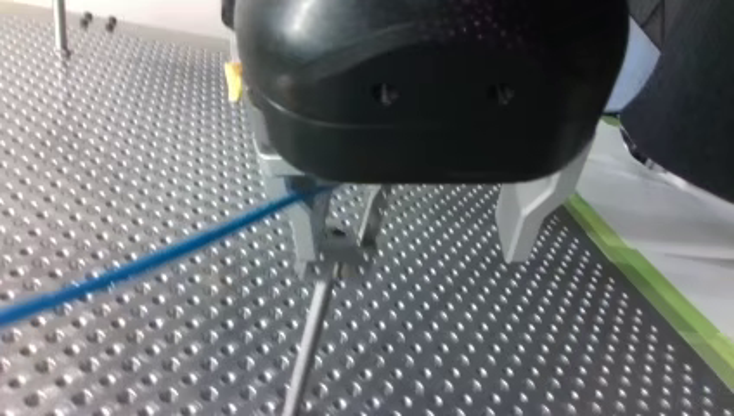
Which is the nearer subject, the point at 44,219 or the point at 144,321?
the point at 144,321

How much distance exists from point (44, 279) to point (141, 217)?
0.278 ft

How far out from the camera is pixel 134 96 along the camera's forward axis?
545 millimetres

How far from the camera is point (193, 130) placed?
51.6 cm

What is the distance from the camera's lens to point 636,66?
1.137 metres

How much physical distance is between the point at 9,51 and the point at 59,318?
0.410m

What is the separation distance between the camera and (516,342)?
1.236 feet

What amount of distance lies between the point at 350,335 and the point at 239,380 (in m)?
0.078

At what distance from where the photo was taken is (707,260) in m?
0.567

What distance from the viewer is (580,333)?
40.5cm

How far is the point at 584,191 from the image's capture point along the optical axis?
64.7 centimetres

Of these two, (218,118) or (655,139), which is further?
(655,139)

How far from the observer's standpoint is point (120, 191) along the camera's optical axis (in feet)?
1.327

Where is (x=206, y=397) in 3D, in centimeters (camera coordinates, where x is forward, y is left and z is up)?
(28.0, 8.8, -9.2)

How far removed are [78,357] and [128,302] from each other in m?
0.046

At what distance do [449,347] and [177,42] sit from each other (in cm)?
57.6

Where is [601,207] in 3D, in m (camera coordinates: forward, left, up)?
(0.620, -0.269, 0.020)

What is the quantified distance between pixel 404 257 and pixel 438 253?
0.034 m

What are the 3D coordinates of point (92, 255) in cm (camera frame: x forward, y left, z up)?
(34.4, 18.2, -2.0)

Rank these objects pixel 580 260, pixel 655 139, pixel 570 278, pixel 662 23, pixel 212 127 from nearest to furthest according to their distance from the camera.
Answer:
1. pixel 570 278
2. pixel 580 260
3. pixel 212 127
4. pixel 655 139
5. pixel 662 23

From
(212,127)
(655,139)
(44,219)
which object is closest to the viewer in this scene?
(44,219)

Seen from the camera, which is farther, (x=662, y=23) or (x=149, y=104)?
(x=662, y=23)

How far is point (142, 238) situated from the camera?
1.204 feet
